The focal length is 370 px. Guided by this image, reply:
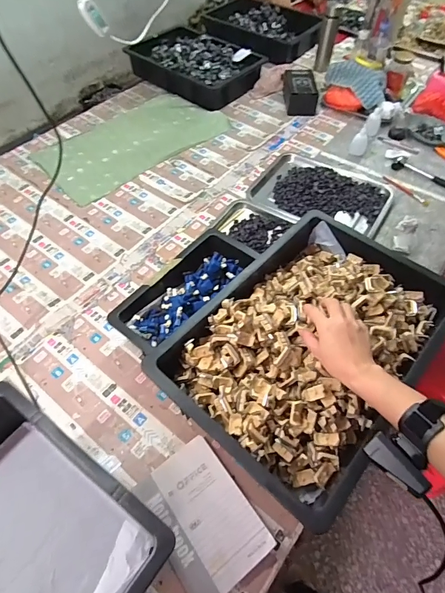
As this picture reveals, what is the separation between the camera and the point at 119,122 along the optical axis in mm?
1286

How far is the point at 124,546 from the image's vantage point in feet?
1.437

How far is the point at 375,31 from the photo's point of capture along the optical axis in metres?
1.339

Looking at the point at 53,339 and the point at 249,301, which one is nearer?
the point at 249,301

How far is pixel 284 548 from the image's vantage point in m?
0.558

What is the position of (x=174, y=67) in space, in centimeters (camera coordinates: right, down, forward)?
(-17.6, -83.3, 133.4)

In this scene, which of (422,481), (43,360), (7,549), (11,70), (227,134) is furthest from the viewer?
(11,70)

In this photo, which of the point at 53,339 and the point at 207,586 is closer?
the point at 207,586

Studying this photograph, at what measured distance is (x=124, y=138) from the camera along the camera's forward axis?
48.18 inches

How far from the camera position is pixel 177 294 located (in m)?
0.769

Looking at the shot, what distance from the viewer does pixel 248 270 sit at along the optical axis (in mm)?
648

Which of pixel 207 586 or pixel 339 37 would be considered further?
pixel 339 37

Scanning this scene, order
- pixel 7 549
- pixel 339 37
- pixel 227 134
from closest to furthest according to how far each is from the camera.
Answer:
1. pixel 7 549
2. pixel 227 134
3. pixel 339 37

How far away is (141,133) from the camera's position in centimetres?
124.4

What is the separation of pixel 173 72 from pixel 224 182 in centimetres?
54.9

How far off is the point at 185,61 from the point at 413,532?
73.34 inches

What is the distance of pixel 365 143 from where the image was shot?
1.161 metres

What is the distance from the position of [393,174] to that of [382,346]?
77.9 cm

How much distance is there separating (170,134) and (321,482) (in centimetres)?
113.0

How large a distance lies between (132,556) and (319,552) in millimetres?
1060

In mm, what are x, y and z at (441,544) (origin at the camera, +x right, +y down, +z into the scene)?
(747, 845, 1249)

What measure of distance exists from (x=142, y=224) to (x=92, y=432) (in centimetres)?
54.0

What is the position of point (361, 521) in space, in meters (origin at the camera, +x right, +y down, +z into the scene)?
(0.481, 0.779, 1.266)
